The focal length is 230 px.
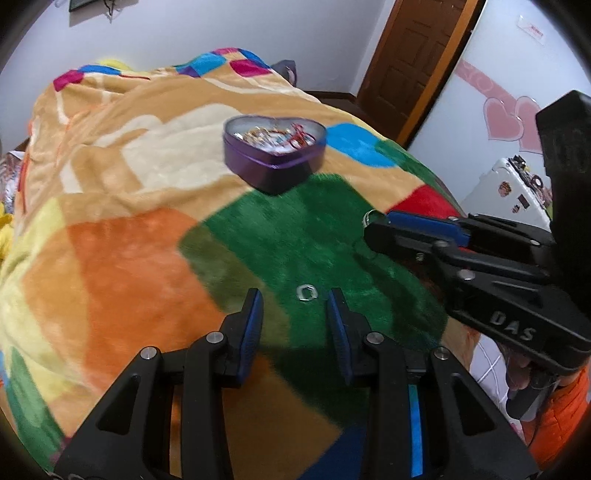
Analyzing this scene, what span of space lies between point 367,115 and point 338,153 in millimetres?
2013

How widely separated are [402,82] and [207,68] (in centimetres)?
164.1

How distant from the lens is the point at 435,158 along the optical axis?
989mm

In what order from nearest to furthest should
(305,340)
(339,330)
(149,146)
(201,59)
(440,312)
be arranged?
1. (339,330)
2. (305,340)
3. (440,312)
4. (149,146)
5. (201,59)

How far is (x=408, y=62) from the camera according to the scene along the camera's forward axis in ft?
4.123

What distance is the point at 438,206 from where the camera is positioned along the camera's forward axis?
21.1 cm

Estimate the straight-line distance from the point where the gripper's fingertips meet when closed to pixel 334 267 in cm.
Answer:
3.5

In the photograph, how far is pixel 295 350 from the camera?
10.9cm

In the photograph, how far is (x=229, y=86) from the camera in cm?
28.5

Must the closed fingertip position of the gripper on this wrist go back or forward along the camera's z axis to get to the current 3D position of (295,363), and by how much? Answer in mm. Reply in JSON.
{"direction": "back", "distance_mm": 27}

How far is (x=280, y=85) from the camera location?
55.1 centimetres

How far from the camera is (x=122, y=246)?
0.114 metres

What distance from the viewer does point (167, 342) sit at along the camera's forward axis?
0.082m

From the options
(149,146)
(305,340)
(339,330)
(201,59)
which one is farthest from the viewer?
(201,59)

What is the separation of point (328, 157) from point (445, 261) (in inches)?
7.01

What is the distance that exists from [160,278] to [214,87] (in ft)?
0.994

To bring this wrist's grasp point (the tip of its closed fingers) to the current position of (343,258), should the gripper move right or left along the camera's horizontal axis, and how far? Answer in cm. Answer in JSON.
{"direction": "right", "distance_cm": 3.3}

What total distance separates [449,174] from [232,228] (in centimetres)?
120.0

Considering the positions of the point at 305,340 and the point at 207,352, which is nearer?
the point at 207,352

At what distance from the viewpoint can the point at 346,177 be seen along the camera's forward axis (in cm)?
19.7

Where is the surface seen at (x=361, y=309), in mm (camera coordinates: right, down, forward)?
(40, 45, 132)

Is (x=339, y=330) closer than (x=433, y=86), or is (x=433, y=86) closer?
(x=339, y=330)

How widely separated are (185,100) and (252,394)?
0.324 m

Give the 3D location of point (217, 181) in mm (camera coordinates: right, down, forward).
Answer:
(-64, -46, 174)

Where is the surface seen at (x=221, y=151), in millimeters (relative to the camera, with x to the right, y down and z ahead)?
(-76, -88, 211)

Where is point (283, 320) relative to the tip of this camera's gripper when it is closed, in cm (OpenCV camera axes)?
(-0.6, 1.1, -1.0)

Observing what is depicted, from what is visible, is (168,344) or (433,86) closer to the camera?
(168,344)
